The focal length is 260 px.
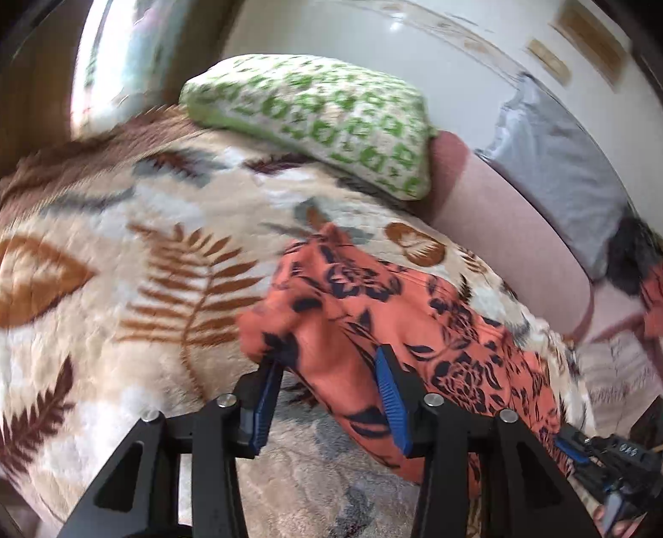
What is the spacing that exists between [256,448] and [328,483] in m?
0.119

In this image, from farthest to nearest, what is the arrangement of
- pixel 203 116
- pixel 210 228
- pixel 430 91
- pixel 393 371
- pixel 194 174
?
pixel 430 91 → pixel 203 116 → pixel 194 174 → pixel 210 228 → pixel 393 371

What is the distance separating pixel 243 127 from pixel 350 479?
0.512 m

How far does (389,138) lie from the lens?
0.410 m

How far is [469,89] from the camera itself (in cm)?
59.0

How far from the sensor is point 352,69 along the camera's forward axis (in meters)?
0.432

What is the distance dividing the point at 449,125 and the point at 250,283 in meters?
0.797

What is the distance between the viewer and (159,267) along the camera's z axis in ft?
0.616

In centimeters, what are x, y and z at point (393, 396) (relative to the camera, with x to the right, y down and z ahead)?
(2.3, 4.6, 8.4)

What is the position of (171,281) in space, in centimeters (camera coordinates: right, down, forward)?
(-13.0, 0.9, 18.4)

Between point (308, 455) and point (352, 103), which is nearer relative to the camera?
point (308, 455)

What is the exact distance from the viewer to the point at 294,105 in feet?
1.230

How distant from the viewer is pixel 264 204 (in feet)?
1.035

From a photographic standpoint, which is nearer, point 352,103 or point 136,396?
point 136,396

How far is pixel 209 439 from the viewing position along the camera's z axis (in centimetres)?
5.4

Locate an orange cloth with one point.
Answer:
[370, 315]

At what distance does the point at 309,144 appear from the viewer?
1.360 ft

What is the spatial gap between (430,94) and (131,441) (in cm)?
93.8
